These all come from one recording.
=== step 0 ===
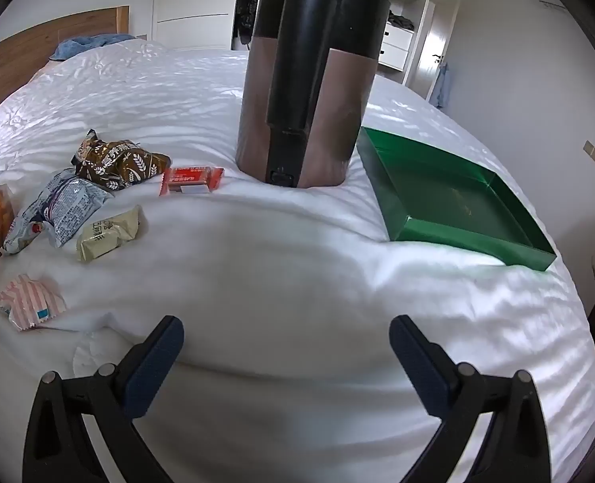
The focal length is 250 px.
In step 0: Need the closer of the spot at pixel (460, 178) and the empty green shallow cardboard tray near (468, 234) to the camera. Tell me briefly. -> The closer one is the empty green shallow cardboard tray near (468, 234).
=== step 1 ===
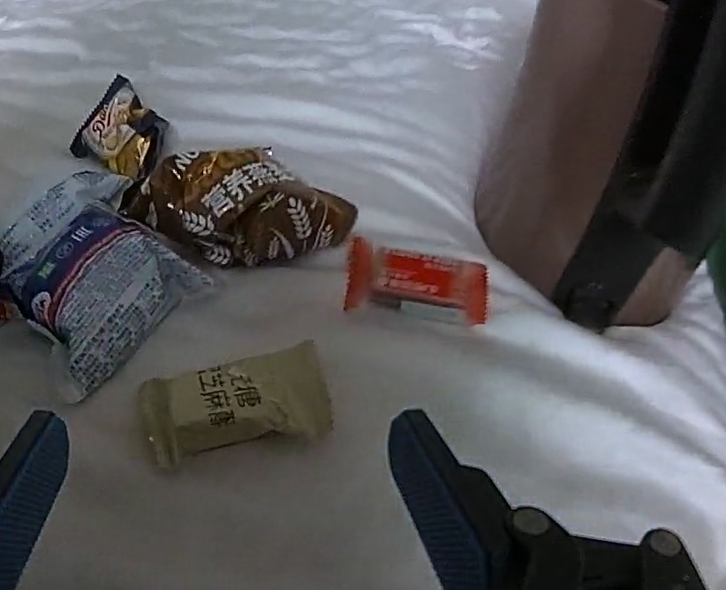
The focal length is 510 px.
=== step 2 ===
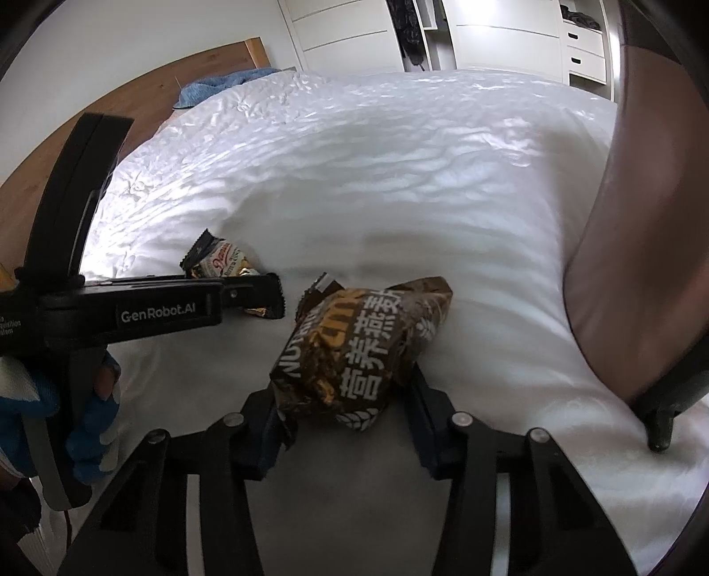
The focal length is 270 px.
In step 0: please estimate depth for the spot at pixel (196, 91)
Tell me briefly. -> 16.3 in from the camera.
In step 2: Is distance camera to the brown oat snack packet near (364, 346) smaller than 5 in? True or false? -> true
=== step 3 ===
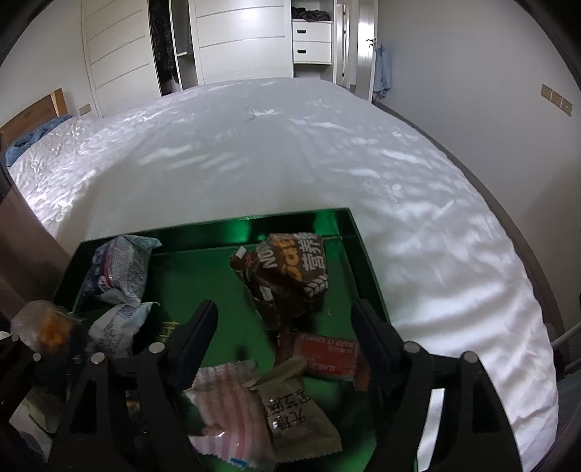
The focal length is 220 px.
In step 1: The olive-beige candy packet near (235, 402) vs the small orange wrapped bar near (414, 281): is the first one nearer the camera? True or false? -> true
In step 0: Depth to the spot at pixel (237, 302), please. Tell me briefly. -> Maybe 5.4 in.
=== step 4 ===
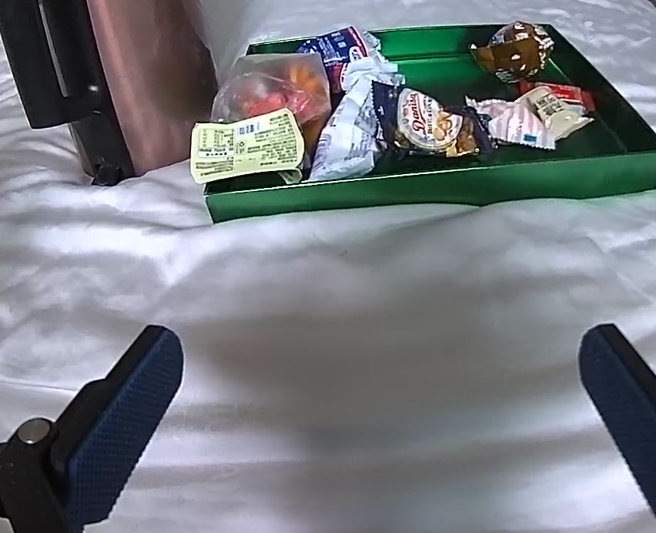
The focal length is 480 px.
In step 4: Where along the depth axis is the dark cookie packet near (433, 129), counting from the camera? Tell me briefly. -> Its depth is about 12.0 in.
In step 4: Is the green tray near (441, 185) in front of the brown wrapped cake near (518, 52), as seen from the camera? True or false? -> true
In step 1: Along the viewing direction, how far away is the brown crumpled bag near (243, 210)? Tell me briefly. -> It's about 7.7 in away.
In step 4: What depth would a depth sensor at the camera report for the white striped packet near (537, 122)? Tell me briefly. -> It's 11.7 in away.
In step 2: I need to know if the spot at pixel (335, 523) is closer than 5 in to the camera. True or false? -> true
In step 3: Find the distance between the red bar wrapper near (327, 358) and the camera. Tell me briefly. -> Somewhere near 4.5 in.
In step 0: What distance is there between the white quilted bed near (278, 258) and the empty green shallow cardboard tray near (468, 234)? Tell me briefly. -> Estimated: 7.0 in.
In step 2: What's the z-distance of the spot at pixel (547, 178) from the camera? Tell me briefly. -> Maybe 7.5 in.
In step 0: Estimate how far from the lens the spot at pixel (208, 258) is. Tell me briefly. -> Around 6.2 in.
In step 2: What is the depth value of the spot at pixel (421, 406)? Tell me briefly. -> It's 3.4 in away.
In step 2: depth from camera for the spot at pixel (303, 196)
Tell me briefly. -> 9.7 in from the camera.
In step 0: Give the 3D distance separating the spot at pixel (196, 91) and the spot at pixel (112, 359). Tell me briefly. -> Looks like 20.0 in.
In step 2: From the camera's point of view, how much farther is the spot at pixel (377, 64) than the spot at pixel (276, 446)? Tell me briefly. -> By about 50.7 in.
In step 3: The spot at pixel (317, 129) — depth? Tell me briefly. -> It's about 14.3 in away.
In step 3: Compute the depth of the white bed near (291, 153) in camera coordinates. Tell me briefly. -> Depth: 11.9 in.
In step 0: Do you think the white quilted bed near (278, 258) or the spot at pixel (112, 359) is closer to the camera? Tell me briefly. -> The spot at pixel (112, 359) is nearer the lens.
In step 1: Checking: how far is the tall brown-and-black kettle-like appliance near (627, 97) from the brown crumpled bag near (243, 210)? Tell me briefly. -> Straight line: 6.5 in.
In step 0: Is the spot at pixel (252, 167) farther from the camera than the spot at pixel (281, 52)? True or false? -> true
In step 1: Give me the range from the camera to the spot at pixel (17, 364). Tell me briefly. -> The depth is 6.5 in.
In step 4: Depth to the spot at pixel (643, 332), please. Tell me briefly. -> Roughly 7.8 in.
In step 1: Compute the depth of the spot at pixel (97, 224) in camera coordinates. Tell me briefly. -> 7.1 in, roughly.
